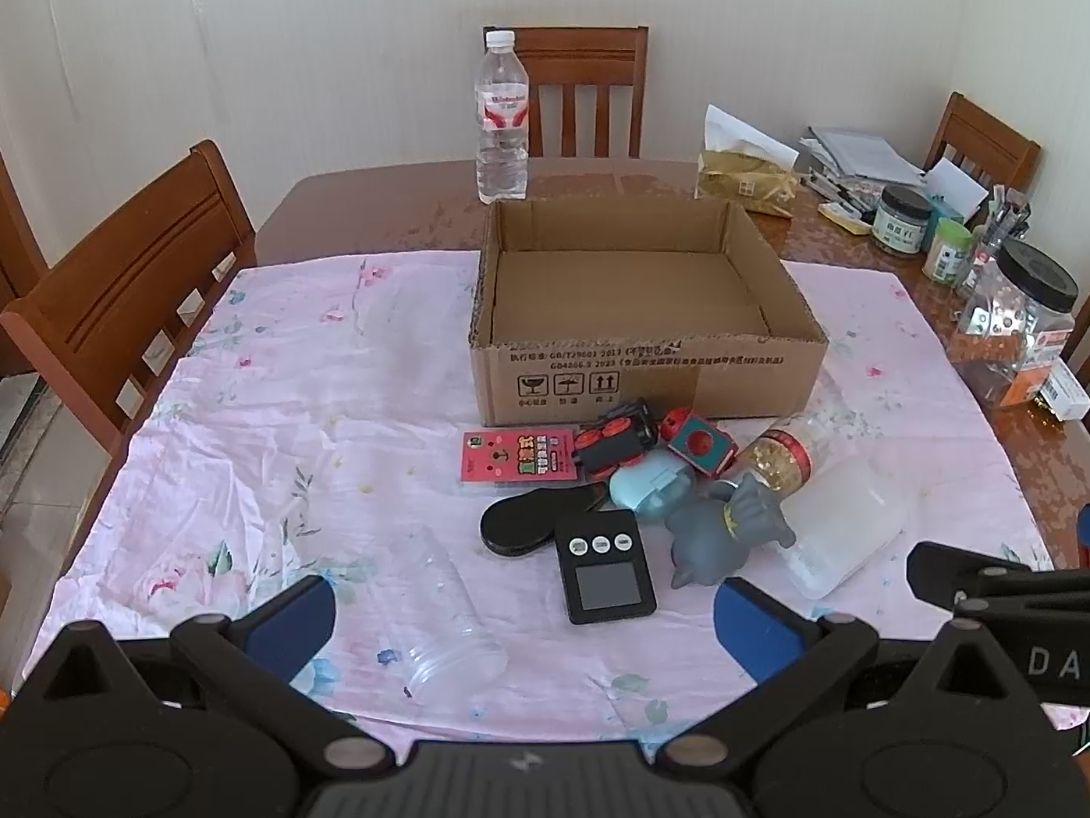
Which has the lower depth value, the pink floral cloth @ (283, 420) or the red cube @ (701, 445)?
The red cube
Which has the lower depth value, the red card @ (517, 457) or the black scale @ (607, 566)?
The black scale
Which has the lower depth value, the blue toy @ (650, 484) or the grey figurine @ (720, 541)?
The grey figurine
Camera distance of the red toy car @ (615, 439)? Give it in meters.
About 0.362 m
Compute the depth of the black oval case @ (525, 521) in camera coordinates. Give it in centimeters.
About 35.7 cm
